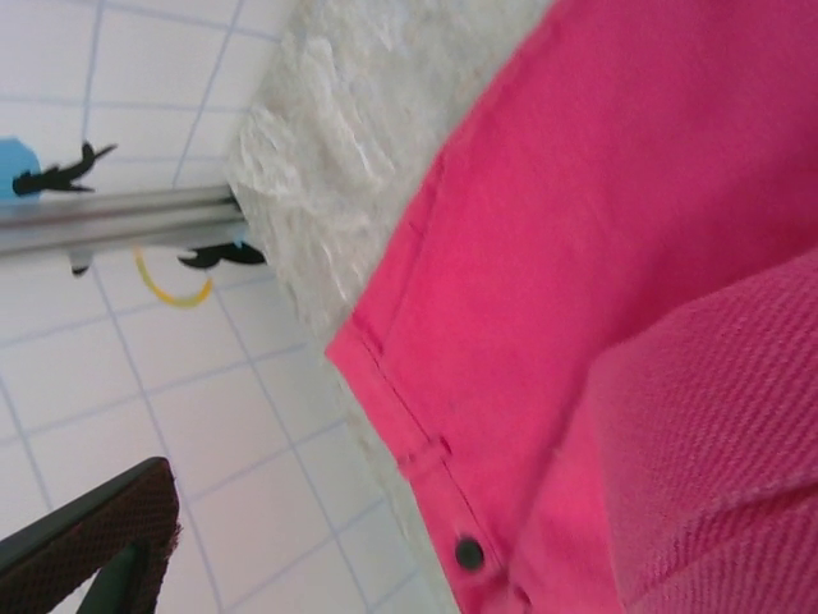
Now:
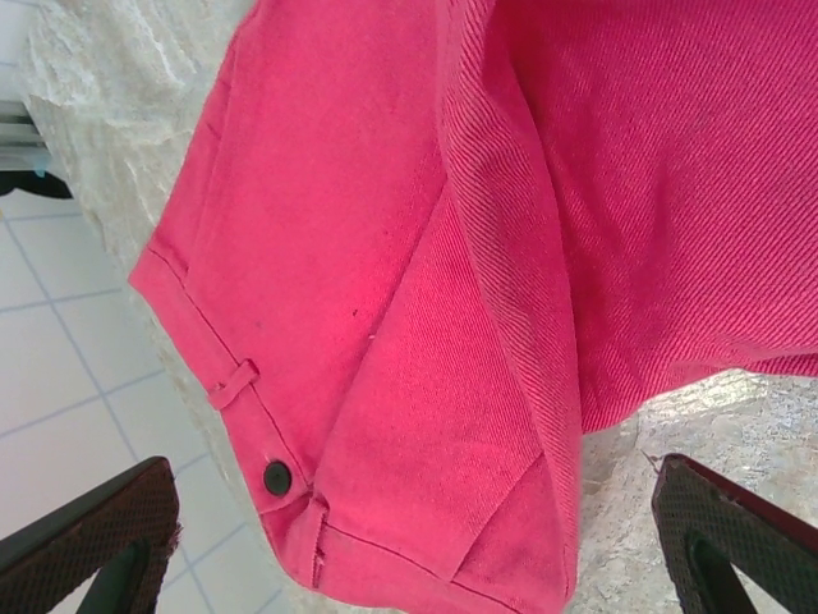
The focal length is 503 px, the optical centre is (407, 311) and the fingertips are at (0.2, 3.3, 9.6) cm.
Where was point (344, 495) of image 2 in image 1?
[546, 595]
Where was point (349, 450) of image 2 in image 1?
[547, 549]
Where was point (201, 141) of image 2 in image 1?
[401, 236]
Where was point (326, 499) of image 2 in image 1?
[526, 593]
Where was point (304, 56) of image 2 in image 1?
[514, 166]
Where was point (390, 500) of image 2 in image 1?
[596, 609]
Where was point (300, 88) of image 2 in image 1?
[508, 194]
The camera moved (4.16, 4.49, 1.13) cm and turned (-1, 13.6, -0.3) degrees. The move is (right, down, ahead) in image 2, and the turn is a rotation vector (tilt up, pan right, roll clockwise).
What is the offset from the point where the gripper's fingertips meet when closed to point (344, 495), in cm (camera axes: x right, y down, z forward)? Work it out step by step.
Same point in image 1: (546, 595)
Lens distortion: small
With the camera's turn undone = (546, 595) rotated by (1, -13.6, 0.3) degrees = (421, 574)
Shift in y = 574 - 495 = 79 px
Pixels from centre = 574 - 311 = 263 px
Depth = (focal length * move down - pixels from centre * move ahead) / shift = (503 * 4.49 - 263 * 1.13) / 79 = (2258.47 - 297.19) / 79 = 1961.28 / 79 = 24.8 cm
Right of the camera = (x - centre x) * depth / focal length = (344 - 407) * 24.8 / 503 = -3.1 cm
Down from the camera = (y - centre y) * depth / focal length = (495 - 311) * 24.8 / 503 = 9.1 cm
From the fingertips = (right, down, depth) - fingertips = (-3.1, 9.1, 24.8) - (0.2, 3.3, 9.6) = (-3.3, 5.8, 15.2) cm
Between the fingers? no
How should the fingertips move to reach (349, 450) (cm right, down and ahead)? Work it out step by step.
Same point in image 1: (547, 549)
Lens distortion: small
With the camera's turn undone = (547, 549) rotated by (1, -13.6, 0.3) degrees = (422, 530)
Shift in y = 530 - 450 = 80 px
Pixels from centre = 530 - 311 = 219 px
Depth = (focal length * move down - pixels from centre * move ahead) / shift = (503 * 4.49 - 219 * 1.13) / 80 = (2258.47 - 247.47) / 80 = 2011 / 80 = 25.1 cm
Right of the camera = (x - centre x) * depth / focal length = (349 - 407) * 25.1 / 503 = -2.9 cm
Down from the camera = (y - centre y) * depth / focal length = (450 - 311) * 25.1 / 503 = 6.9 cm
From the fingertips = (right, down, depth) - fingertips = (-2.9, 6.9, 25.1) - (0.2, 3.3, 9.6) = (-3.1, 3.6, 15.5) cm
Between the fingers? no
